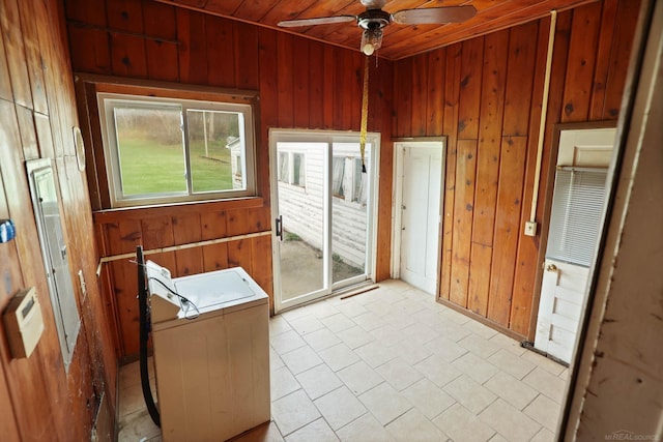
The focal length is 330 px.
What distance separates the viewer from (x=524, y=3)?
2557 mm

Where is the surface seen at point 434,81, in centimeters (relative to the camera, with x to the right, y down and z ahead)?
(115, -156, 372)

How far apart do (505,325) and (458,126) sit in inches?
82.9

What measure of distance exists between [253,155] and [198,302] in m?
1.66

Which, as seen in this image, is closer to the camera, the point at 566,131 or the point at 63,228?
the point at 63,228

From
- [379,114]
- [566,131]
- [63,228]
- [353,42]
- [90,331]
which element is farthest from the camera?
[379,114]

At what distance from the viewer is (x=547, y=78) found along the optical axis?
279 centimetres

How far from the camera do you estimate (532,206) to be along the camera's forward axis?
3.00 meters

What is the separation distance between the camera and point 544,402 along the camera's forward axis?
8.25 ft

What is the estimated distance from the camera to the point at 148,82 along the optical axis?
2629mm

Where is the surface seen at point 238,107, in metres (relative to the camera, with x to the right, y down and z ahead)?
(-0.88, -1.08, 3.16)

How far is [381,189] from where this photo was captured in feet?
14.3

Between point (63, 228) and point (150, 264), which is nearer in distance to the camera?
point (63, 228)

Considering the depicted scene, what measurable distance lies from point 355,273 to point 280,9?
3.50 meters

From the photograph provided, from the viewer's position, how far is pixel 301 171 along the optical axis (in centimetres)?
576

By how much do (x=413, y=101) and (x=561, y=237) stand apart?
7.10 ft

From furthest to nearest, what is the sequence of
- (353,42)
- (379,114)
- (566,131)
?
(379,114), (353,42), (566,131)

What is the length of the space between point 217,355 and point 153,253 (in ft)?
4.37

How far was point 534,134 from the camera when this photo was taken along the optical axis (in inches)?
116

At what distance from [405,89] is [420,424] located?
3.48 m

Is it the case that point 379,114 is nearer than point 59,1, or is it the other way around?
point 59,1

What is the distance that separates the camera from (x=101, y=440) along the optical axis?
1.73 m

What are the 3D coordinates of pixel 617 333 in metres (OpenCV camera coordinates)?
(0.44, 0.18, 0.52)
